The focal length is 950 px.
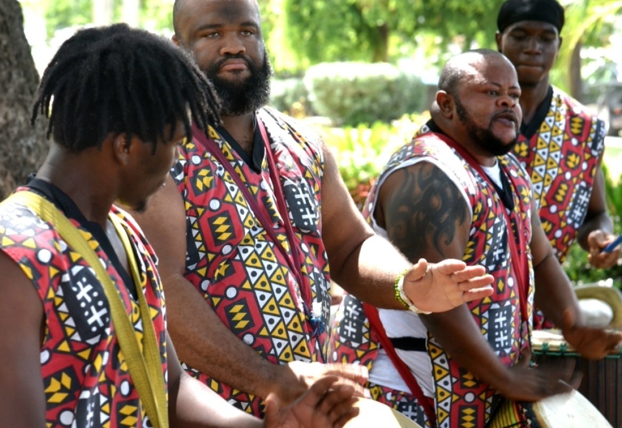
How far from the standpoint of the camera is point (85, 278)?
2.04m

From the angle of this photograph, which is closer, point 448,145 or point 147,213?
point 147,213

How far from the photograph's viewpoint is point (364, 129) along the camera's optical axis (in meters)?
11.8

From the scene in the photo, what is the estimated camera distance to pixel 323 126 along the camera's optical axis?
691 inches

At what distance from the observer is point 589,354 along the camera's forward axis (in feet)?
13.1

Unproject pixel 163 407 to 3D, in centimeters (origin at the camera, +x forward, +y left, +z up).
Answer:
(222, 35, -45)

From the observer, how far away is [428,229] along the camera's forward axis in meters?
3.67

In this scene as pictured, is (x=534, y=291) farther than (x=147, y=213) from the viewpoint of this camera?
Yes

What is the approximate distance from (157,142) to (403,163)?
6.02 ft

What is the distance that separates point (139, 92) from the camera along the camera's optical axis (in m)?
2.15

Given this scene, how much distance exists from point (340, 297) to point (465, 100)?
2.55 metres

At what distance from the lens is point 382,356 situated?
3974 mm

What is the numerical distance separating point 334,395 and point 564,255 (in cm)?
337

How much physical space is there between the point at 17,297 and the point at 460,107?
2541mm

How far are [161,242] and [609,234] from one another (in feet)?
10.3

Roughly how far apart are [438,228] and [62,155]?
1.86m

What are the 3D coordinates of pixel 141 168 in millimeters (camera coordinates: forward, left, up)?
(2174, 391, 104)

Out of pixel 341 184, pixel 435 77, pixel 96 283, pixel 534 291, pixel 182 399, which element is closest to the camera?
pixel 96 283

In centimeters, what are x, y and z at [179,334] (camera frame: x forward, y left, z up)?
(297, 41, -38)

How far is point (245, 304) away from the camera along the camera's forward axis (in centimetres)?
306

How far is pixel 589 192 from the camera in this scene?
522cm

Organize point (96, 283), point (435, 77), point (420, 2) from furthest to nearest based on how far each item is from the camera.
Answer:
point (435, 77)
point (420, 2)
point (96, 283)

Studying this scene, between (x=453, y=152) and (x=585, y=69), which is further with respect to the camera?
(x=585, y=69)
